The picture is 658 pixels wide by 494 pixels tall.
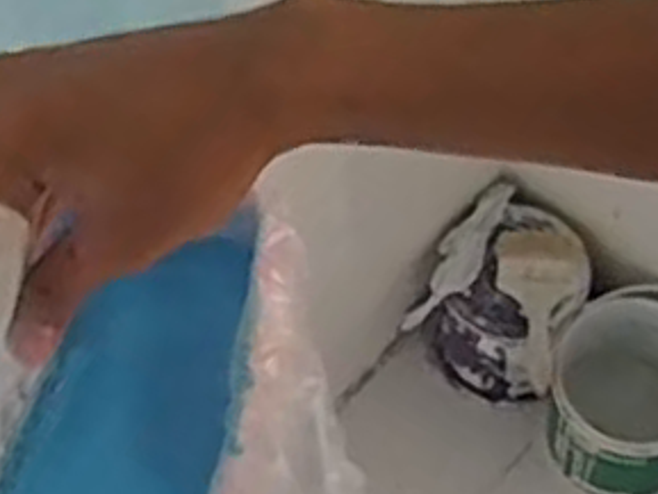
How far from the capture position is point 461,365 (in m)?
1.55

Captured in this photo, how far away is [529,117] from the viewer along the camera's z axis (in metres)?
0.40

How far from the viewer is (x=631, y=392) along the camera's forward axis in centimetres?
150.4

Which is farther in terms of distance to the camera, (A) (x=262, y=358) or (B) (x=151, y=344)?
(B) (x=151, y=344)

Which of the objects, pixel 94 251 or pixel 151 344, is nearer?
pixel 94 251

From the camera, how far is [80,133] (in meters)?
0.39

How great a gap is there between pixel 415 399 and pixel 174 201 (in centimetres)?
117.0

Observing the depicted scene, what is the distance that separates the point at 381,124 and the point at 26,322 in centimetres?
12.7

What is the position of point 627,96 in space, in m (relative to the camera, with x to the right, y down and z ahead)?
(0.093, -0.046, 0.389)

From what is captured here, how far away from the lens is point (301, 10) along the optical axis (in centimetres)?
40.8

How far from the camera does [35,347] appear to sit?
1.368 feet

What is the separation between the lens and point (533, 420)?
153.1 centimetres

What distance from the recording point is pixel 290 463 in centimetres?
51.6

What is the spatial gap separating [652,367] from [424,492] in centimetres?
30.2

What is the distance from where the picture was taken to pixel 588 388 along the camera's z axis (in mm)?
1516

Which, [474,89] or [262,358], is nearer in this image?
[474,89]

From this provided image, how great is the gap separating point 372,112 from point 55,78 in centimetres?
9.6

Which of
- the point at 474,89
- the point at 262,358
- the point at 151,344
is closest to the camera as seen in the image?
the point at 474,89

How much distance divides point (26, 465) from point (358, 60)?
223 mm

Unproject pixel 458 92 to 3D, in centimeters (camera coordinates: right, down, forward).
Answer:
(4.1, -4.9, 39.9)

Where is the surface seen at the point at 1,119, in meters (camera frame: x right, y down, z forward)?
(-0.094, -0.037, 0.375)

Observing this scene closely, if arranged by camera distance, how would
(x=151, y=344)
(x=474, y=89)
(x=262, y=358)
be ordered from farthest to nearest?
(x=151, y=344), (x=262, y=358), (x=474, y=89)

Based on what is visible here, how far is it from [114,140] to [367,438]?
1167mm
